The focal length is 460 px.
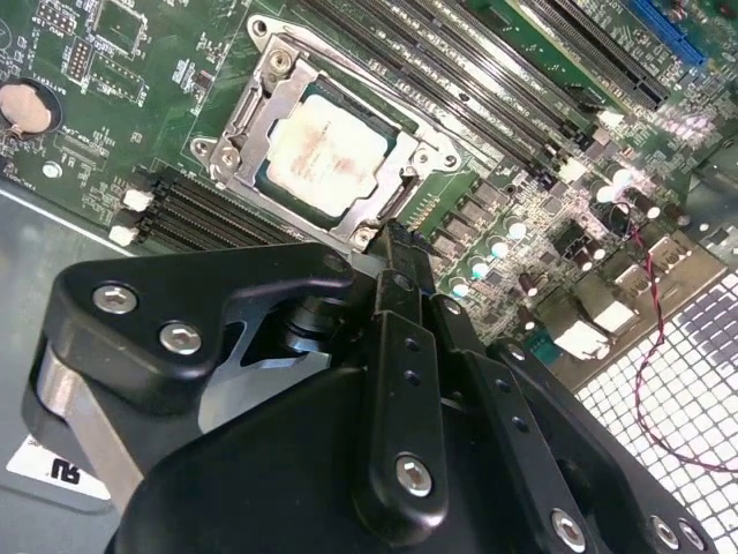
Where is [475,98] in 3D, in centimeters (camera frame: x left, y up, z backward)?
(-4.5, 7.2, -18.7)

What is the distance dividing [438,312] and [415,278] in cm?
1.5

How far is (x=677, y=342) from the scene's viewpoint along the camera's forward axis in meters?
0.196

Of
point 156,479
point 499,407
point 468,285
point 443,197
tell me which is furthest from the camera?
point 468,285

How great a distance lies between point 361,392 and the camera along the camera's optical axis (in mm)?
82

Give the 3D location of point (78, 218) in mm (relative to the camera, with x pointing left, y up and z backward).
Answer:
(137, 27, -216)

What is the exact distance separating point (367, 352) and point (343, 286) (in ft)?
0.069

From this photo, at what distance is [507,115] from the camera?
0.623 feet

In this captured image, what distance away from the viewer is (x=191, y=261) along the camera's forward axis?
86 mm

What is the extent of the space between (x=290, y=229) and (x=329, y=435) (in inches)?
6.28

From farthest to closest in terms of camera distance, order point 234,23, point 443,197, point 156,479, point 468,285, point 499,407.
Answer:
point 468,285
point 443,197
point 234,23
point 499,407
point 156,479

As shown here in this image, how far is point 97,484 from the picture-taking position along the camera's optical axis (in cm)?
14.2

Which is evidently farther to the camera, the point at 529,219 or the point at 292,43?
the point at 529,219

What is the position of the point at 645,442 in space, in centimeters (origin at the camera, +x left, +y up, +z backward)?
(-11.5, -6.9, -18.7)

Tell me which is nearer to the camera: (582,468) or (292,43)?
(582,468)

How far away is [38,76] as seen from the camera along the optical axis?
183 mm

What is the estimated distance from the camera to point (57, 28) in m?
0.174

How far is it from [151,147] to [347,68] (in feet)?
0.302

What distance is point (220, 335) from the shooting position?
7.4 cm

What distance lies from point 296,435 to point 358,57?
0.508ft

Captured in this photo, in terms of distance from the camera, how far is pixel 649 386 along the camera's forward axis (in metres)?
0.197

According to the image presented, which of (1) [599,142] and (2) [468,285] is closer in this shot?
(1) [599,142]

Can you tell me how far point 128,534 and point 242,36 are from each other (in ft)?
0.576
